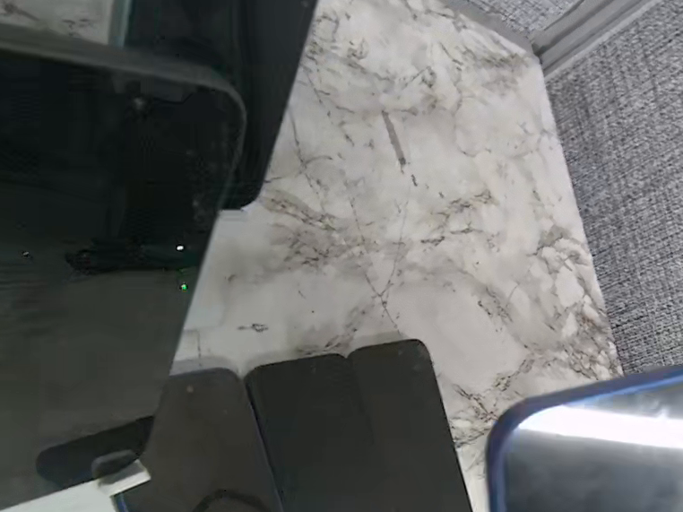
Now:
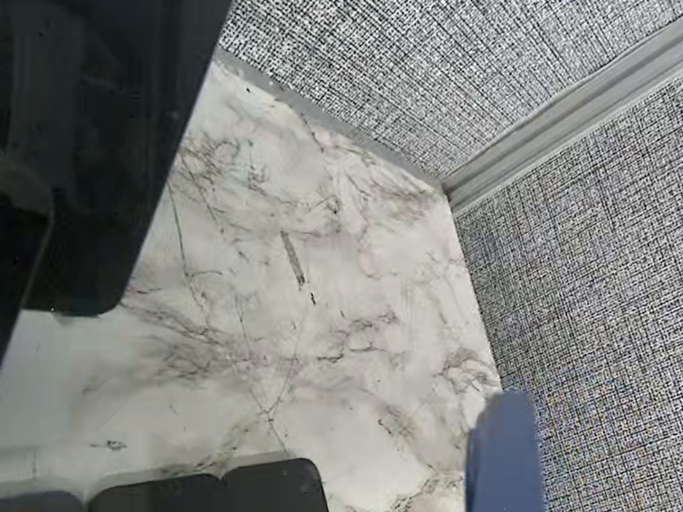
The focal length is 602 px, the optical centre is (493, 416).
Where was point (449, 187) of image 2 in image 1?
[540, 48]
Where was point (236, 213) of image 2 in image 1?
[340, 95]
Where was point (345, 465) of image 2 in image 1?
[451, 346]
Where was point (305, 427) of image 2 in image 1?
[414, 309]
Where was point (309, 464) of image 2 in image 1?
[420, 345]
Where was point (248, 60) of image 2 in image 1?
out of view
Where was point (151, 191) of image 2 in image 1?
[284, 81]
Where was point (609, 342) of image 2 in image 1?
out of view
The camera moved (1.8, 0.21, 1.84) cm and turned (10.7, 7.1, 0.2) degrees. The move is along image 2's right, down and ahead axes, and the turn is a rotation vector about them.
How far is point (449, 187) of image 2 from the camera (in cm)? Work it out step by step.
Same point in image 1: (540, 48)
Lens distortion: small, but non-square pixels can throw off triangulation
Depth ≈ 78.3 cm
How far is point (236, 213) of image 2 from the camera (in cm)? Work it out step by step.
Same point in image 1: (340, 95)
Lens distortion: small, but non-square pixels can throw off triangulation
Depth ≈ 42.6 cm
